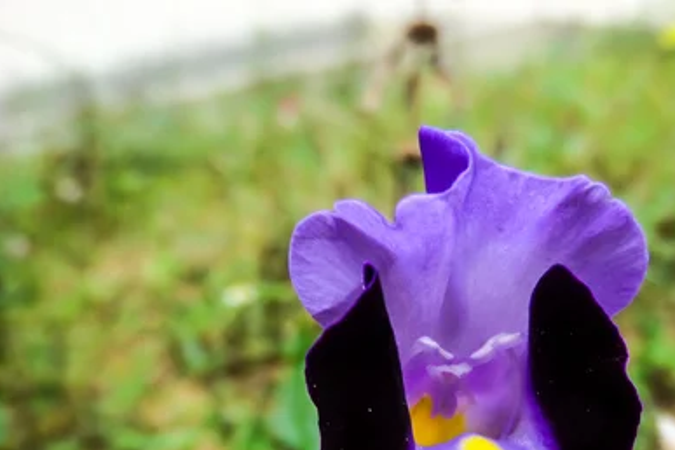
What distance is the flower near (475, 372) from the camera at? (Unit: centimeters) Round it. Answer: 10
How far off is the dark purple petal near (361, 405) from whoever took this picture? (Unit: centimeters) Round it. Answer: 9
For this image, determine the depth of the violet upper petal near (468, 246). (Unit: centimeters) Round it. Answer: 10
